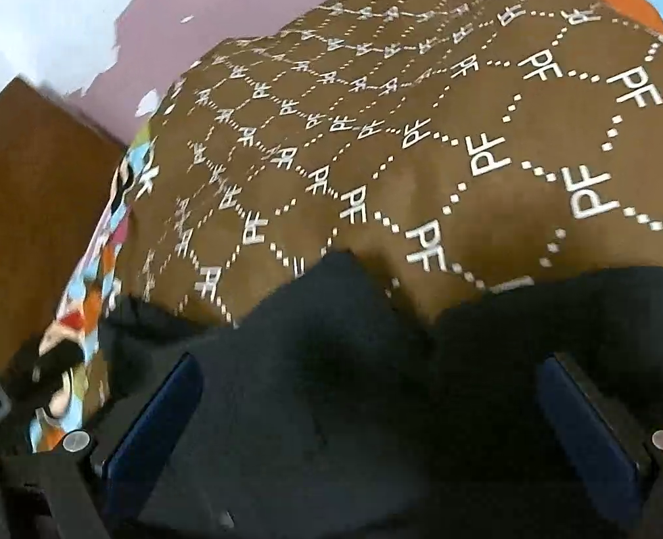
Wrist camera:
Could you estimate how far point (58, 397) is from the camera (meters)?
Roughly 0.554 meters.
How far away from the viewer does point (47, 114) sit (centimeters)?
Roughly 90.9 centimeters.
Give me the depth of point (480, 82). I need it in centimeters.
24.7 centimeters, roughly.
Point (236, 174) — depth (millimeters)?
Around 460 millimeters.
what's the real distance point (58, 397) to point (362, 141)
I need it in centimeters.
Somewhere around 64.0 centimeters.
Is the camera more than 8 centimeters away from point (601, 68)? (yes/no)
yes
